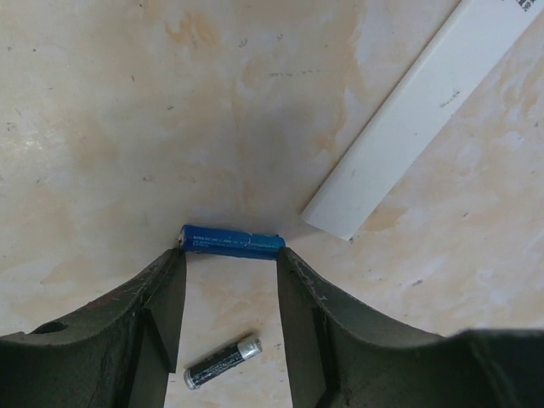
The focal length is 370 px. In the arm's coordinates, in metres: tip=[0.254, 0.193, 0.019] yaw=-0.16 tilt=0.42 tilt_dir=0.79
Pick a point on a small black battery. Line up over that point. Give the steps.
Small black battery: at (243, 348)
Where the gripper would land: (227, 257)
Gap right in the picture ≈ 0.009 m
Gap up in the picture ≈ -0.060 m
Picture right, in the arm's axes = (cos(yaw), sin(yaw)) = (cos(-0.16), sin(-0.16)) = (0.987, -0.159)
Picture up, in the arm's axes = (-sin(yaw), cos(yaw)) = (0.159, 0.987)
Move = gap right × picture right + gap up × picture up = 0.009 × (0.987, -0.159) + (-0.060) × (0.159, 0.987) = (-0.001, -0.061) m
Target = tip + move = (0.254, 0.193) + (-0.001, -0.061) = (0.253, 0.132) m
Distance to move = √((-0.001)² + (-0.061)²) = 0.061 m
Lined up already (within 0.02 m)? 0.061 ≥ 0.02, so no
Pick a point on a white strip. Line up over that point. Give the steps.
White strip: at (485, 25)
Where the gripper would land: (227, 257)
Gap right in the picture ≈ 0.093 m
Gap up in the picture ≈ 0.085 m
Picture right, in the arm's axes = (cos(yaw), sin(yaw)) = (cos(-0.16), sin(-0.16)) = (0.987, -0.159)
Picture up, in the arm's axes = (-sin(yaw), cos(yaw)) = (0.159, 0.987)
Move = gap right × picture right + gap up × picture up = 0.093 × (0.987, -0.159) + 0.085 × (0.159, 0.987) = (0.105, 0.069) m
Target = tip + move = (0.254, 0.193) + (0.105, 0.069) = (0.359, 0.262) m
Distance to move = √(0.105² + 0.069²) = 0.126 m
Lined up already (within 0.02 m)? 0.126 ≥ 0.02, so no
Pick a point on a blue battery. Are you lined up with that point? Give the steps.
Blue battery: at (203, 240)
Where the gripper would land: (227, 257)
Gap right in the picture ≈ -0.010 m
Gap up in the picture ≈ 0.010 m
Picture right, in the arm's axes = (cos(yaw), sin(yaw)) = (cos(-0.16), sin(-0.16)) = (0.987, -0.159)
Picture up, in the arm's axes = (-sin(yaw), cos(yaw)) = (0.159, 0.987)
Move = gap right × picture right + gap up × picture up = -0.010 × (0.987, -0.159) + 0.010 × (0.159, 0.987) = (-0.008, 0.011) m
Target = tip + move = (0.254, 0.193) + (-0.008, 0.011) = (0.246, 0.204) m
Distance to move = √((-0.008)² + 0.011²) = 0.014 m
Lined up (within 0.02 m)? 0.014 < 0.02, so yes
